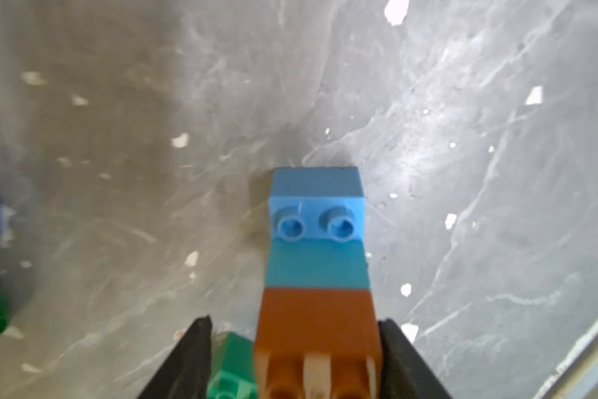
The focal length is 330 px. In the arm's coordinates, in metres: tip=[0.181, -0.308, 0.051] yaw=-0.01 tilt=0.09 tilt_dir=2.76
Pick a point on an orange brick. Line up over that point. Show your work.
Orange brick: at (319, 352)
Where the gripper would land: (287, 338)
Gap right in the image ≈ 0.009 m
Gap up in the image ≈ 0.011 m (measured in the arm's xy plane; from this camera angle, the point appears below the landing spot)
Image right, in the arm's axes = (cos(yaw), sin(yaw)) = (cos(-0.01), sin(-0.01)) = (1.000, -0.010)
Image up, in the arm's axes = (-sin(yaw), cos(yaw)) = (0.010, 1.000)
Move = gap right × image right + gap up × image up = 0.009 × (1.000, -0.010) + 0.011 × (0.010, 1.000) = (0.009, 0.011) m
Goal = tip + move = (0.181, -0.308) + (0.009, 0.011) = (0.190, -0.297) m
Length of the move = √(0.009² + 0.011²) = 0.014 m
Lined up already (within 0.02 m)? 0.014 < 0.02, so yes
